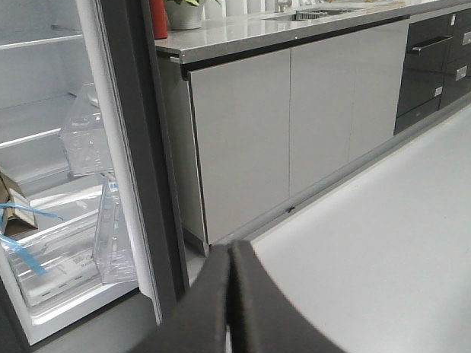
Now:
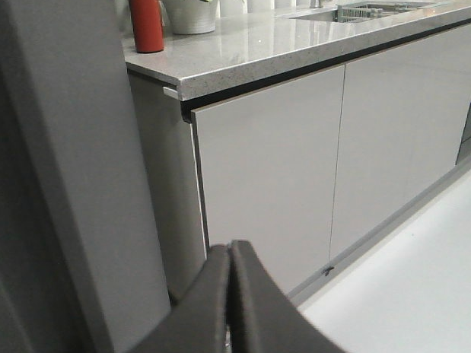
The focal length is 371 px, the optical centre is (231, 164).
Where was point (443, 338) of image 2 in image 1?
[440, 334]
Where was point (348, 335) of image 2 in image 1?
[346, 331]
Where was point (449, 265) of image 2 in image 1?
[447, 264]
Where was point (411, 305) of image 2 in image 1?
[409, 302]
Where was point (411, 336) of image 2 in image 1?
[408, 332]
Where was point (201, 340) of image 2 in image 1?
on the gripper
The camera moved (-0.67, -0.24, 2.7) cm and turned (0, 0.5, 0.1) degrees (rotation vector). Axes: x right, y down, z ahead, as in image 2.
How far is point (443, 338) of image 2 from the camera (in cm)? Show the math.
Match in image 1: (440, 334)
Lens distortion: small
Corrected for the turn = (440, 334) rotated by (0, -0.5, -0.1) degrees = (436, 333)
Shift in x = 436 - 443 = -7 px, too small to triangulate
Depth ≈ 107.3 cm
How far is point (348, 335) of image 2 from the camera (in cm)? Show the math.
Match in image 1: (346, 331)
Lens distortion: small
Corrected for the turn = (346, 331) rotated by (0, -0.5, -0.1) degrees = (343, 330)
Shift in x = 343 - 348 = -5 px, too small to triangulate
Depth ≈ 110.5 cm
